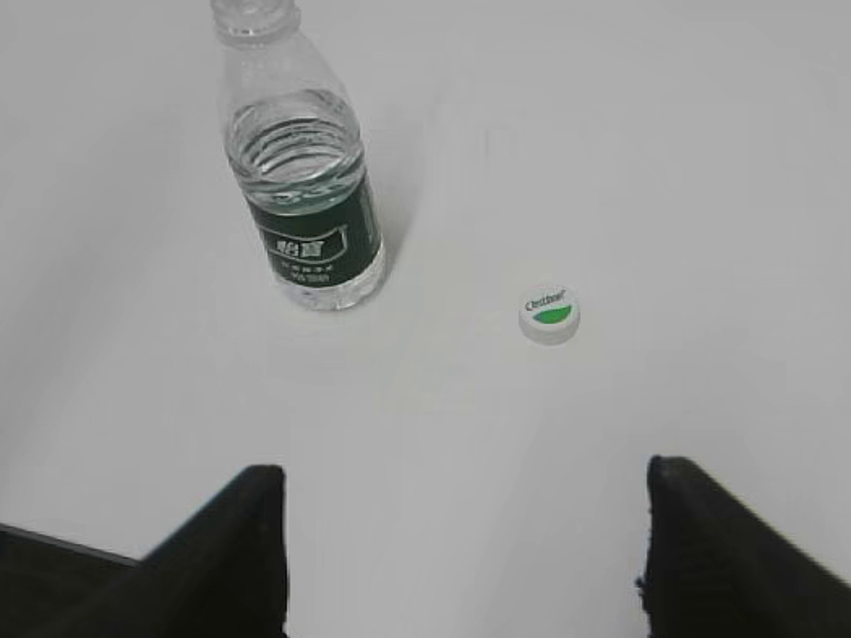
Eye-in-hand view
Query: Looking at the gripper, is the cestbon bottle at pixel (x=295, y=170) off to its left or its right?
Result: left
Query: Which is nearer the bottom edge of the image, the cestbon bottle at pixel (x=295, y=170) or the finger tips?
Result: the finger tips
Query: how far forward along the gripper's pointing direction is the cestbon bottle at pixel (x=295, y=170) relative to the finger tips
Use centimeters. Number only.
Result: 24.4
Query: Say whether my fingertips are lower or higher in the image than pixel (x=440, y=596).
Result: higher
